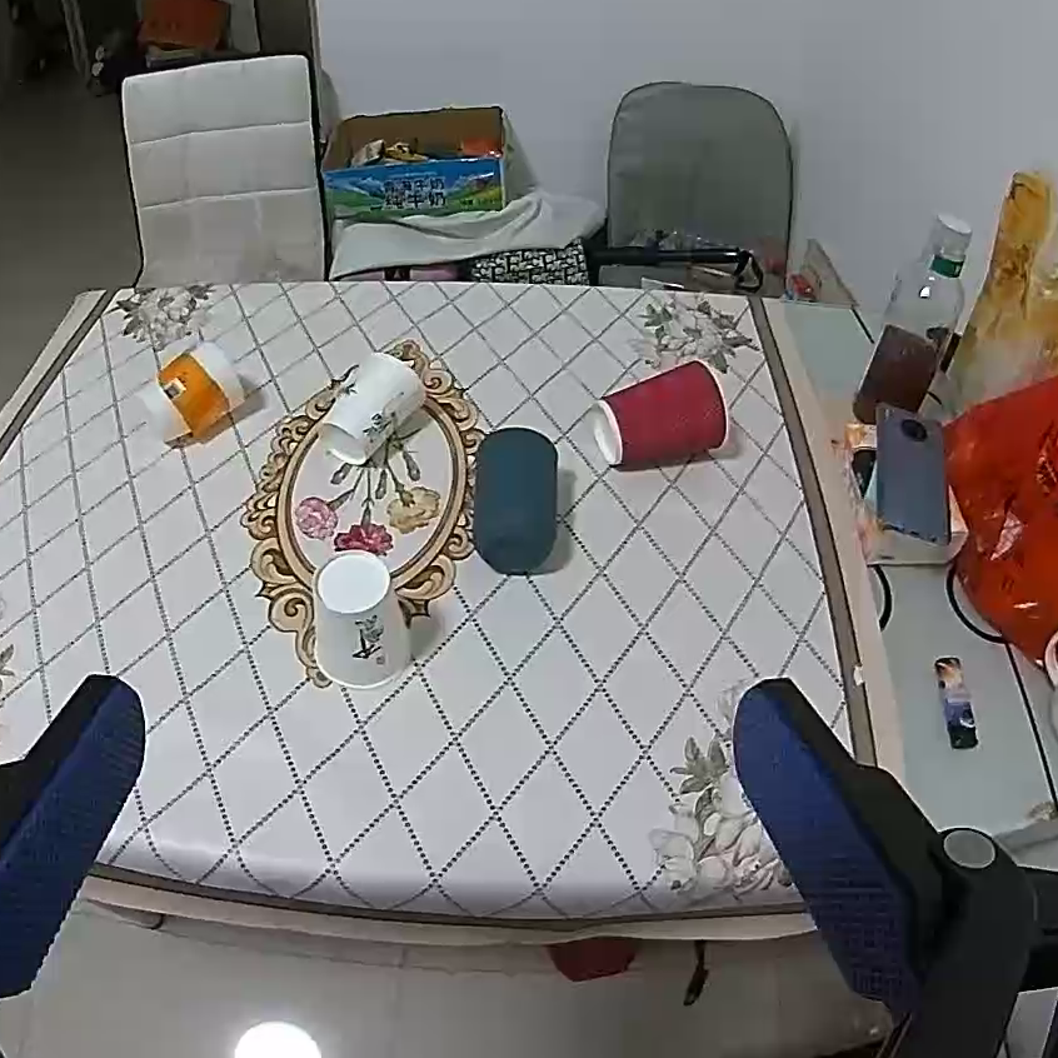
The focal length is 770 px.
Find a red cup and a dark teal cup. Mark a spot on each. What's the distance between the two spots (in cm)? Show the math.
Red cup: at (664, 417), depth ≈ 69.2 cm
Dark teal cup: at (518, 497), depth ≈ 64.2 cm
Gap in the image plane ≈ 16.0 cm
Depth gap = 69.2 − 64.2 = 5.0 cm
Straight-line distance = √(gap in the image plane² + depth gap²) = √(16.0² + 5.0²) = 16.8 cm
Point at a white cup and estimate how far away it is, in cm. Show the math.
Location: (358, 620)
Edge pixels: (315, 620), (405, 620)
Apparent size = 405 − 315 = 90 px
True size ≈ 6.4 cm
Distance = focal length × true size / apparent size = 770 × 6.4 / 90 = 54.8 cm
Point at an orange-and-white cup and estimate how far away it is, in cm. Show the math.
Location: (196, 392)
Edge pixels: (150, 425), (232, 363)
Apparent size = √((232 − 150)² + (425 − 363)²) = 103 px
True size ≈ 10.1 cm
Distance = focal length × true size / apparent size = 770 × 10.1 / 103 = 75.5 cm
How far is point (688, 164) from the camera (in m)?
1.283
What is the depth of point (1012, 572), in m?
0.548
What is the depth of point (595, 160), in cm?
133.9
